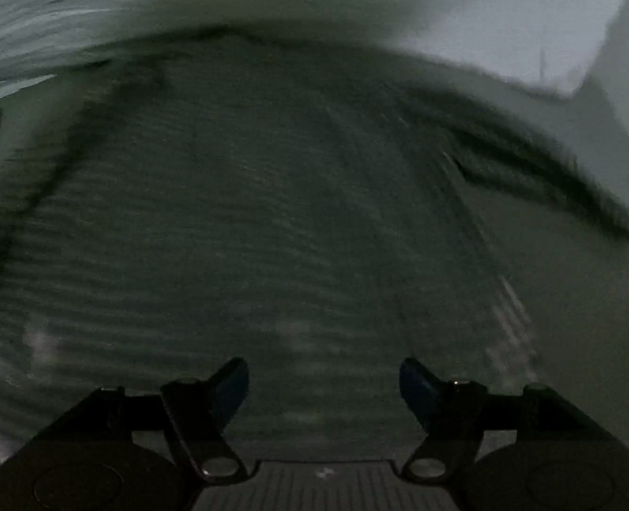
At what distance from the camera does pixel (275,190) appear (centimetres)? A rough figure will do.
It's roughly 28 centimeters from the lens.

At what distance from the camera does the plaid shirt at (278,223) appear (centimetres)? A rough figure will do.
It's roughly 26 centimeters from the lens.

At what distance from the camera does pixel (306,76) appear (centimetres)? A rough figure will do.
It's roughly 41 centimeters from the lens.

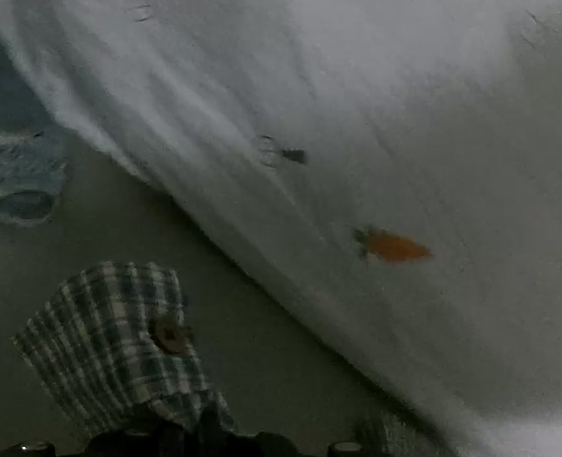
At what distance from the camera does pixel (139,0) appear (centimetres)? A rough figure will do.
It's roughly 39 centimeters from the lens.

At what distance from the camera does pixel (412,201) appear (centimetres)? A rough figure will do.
It's roughly 40 centimeters from the lens.

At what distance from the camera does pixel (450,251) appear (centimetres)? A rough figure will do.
It's roughly 41 centimeters from the lens.

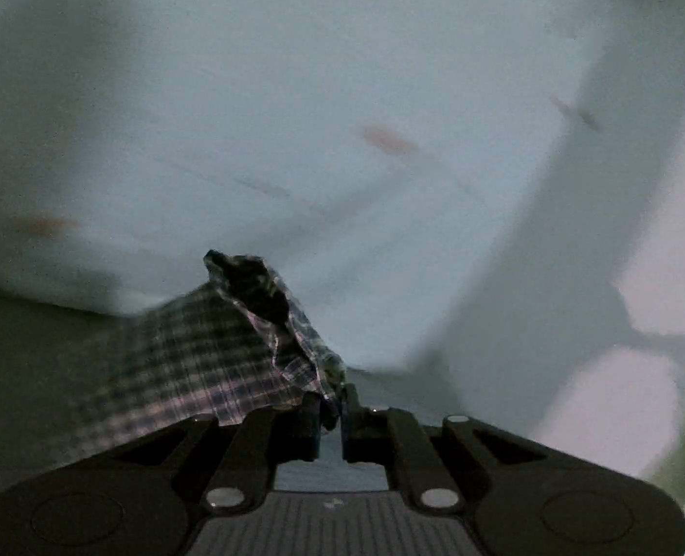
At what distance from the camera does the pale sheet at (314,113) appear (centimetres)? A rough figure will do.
It's roughly 39 centimeters from the lens.

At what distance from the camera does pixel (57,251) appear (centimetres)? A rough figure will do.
It's roughly 32 centimeters from the lens.

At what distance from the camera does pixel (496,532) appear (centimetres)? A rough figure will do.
It's roughly 5 centimeters from the lens.

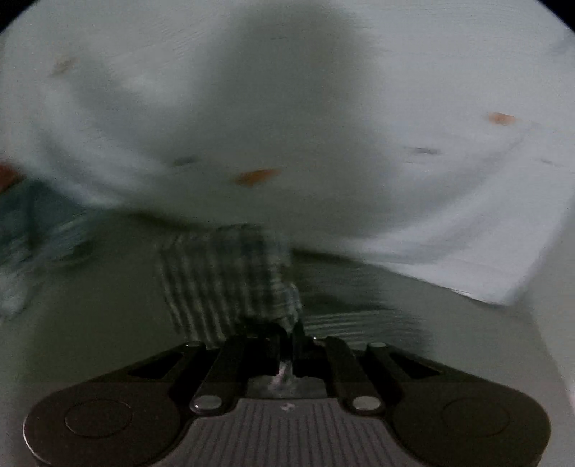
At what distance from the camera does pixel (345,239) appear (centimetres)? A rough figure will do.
It's roughly 51 centimeters from the lens.

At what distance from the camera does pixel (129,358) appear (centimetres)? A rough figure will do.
It's roughly 28 centimeters from the lens.

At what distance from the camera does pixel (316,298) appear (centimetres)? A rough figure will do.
It's roughly 46 centimeters from the lens.

